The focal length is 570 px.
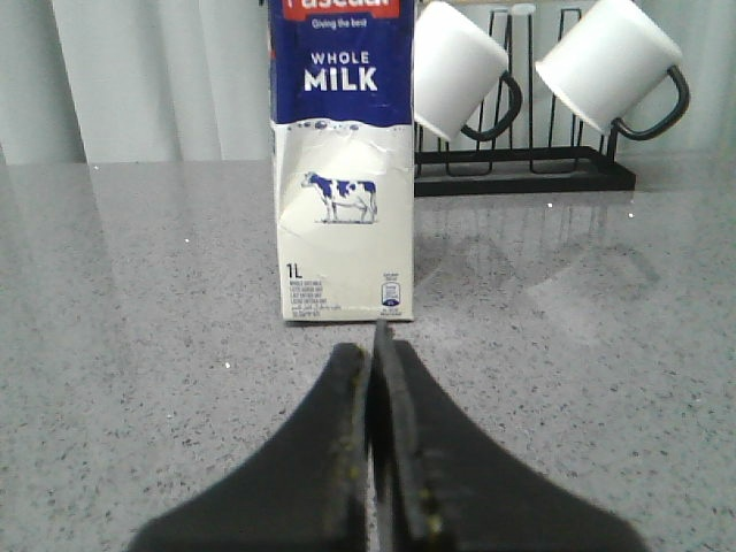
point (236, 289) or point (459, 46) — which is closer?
point (236, 289)

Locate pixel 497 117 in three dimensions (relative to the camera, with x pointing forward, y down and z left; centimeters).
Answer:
(56.6, -13.5, -12.8)

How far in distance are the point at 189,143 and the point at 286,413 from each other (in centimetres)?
53.9

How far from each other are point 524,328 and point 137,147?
0.572 m

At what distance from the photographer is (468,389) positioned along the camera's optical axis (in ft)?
0.875

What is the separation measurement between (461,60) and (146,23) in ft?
1.282

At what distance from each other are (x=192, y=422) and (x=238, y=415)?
0.020m

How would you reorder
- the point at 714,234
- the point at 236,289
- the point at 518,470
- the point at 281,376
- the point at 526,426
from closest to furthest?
the point at 518,470
the point at 526,426
the point at 281,376
the point at 236,289
the point at 714,234

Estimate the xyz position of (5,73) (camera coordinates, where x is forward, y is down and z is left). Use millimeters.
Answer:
(676, -213, 430)

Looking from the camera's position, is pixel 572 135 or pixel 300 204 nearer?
pixel 300 204

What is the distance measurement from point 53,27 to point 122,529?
0.651 m

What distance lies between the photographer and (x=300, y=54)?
27.3 cm

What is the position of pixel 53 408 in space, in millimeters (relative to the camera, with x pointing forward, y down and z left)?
(265, 72, 146)

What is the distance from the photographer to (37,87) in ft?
2.263

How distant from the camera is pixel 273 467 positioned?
68mm

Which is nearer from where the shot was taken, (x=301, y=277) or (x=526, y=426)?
(x=526, y=426)

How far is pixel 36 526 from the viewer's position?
20.2 cm

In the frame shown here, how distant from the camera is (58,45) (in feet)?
2.211

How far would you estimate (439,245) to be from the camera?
43.4cm

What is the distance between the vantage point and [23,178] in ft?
2.163

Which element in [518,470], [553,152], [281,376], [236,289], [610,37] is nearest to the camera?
[518,470]

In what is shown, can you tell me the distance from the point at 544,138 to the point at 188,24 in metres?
0.432

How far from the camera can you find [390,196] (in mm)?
293
